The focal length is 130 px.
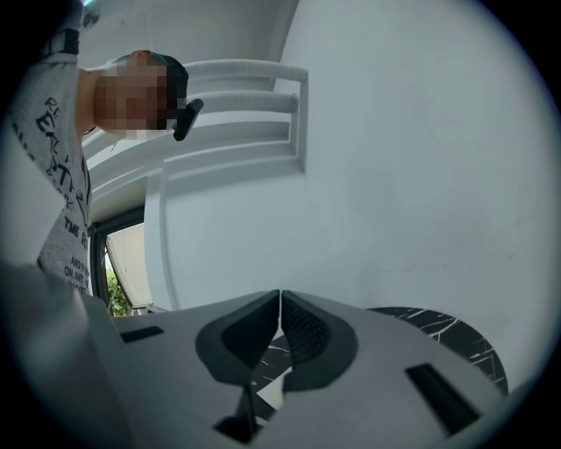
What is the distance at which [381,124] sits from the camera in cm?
33.5

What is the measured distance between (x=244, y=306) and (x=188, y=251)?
0.687m

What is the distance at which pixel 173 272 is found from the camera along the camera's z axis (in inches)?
20.86

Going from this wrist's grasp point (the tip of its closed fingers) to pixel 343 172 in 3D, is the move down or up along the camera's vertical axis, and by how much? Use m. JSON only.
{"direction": "up", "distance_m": 0.306}

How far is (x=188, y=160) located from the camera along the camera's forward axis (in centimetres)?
73.6

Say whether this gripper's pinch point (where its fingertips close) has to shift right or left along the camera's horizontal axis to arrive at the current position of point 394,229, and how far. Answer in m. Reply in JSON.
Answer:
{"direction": "right", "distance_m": 0.425}

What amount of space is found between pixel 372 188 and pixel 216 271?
0.791 m

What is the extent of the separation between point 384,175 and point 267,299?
0.546 meters

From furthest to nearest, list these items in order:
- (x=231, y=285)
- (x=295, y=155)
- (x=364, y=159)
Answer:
(x=295, y=155)
(x=231, y=285)
(x=364, y=159)

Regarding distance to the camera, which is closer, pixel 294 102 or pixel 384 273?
pixel 384 273

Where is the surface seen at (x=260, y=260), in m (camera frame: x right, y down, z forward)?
(-0.114, 0.189, 0.665)

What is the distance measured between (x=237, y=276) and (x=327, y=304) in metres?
0.624

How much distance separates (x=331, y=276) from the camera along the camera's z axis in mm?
725

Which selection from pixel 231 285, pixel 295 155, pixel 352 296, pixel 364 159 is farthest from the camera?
pixel 295 155

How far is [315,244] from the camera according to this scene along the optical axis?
765mm

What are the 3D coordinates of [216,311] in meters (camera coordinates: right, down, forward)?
(-0.040, 0.053, 0.066)

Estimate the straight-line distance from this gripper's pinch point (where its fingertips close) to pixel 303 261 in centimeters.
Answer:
64.2

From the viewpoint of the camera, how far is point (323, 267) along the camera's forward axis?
0.731 meters

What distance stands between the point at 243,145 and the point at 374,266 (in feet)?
3.682

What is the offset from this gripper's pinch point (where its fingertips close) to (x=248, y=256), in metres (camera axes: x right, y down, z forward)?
(-0.169, 0.112, 0.549)

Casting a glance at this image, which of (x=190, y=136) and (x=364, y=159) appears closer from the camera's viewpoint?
(x=364, y=159)

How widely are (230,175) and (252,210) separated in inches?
11.17

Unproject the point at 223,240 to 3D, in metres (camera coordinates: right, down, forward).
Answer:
(-0.305, 0.085, 0.649)

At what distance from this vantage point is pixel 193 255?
584mm

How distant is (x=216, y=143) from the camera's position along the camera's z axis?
83.0cm

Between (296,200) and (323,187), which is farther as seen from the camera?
(296,200)

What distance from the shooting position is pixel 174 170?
0.692 m
